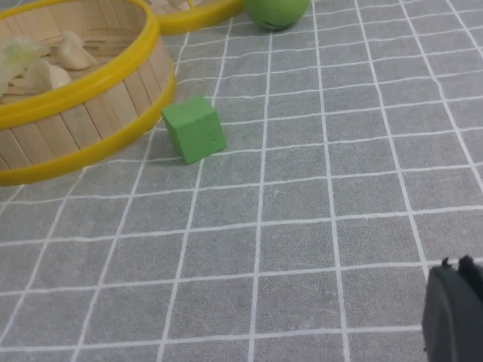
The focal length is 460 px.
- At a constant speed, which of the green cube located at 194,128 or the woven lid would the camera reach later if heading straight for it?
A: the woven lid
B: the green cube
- A: the woven lid
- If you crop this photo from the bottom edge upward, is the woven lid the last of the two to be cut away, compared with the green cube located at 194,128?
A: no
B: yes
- B: yes
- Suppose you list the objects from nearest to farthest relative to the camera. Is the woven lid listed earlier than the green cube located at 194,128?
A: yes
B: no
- B: no
